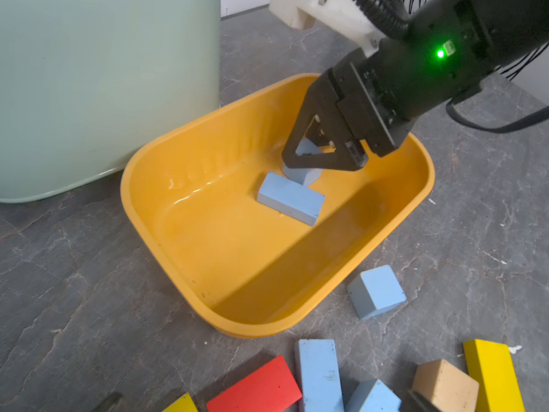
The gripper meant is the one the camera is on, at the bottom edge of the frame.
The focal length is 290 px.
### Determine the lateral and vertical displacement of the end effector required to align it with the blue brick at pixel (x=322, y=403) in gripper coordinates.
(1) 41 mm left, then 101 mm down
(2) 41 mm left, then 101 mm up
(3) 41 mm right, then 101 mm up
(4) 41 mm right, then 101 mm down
(4)

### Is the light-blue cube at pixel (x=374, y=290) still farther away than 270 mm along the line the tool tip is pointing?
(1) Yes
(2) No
(2)

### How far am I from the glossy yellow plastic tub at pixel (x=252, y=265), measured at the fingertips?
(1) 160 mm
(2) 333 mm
(1)

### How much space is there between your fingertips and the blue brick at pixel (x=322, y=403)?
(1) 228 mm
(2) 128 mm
(2)

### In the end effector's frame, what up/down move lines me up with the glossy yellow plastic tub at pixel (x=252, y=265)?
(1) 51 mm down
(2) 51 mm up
(1)

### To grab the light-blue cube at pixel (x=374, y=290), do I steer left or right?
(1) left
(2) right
(2)

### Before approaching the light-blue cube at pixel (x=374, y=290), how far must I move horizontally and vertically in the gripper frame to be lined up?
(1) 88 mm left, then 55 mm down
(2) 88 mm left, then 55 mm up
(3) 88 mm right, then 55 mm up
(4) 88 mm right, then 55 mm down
(4)

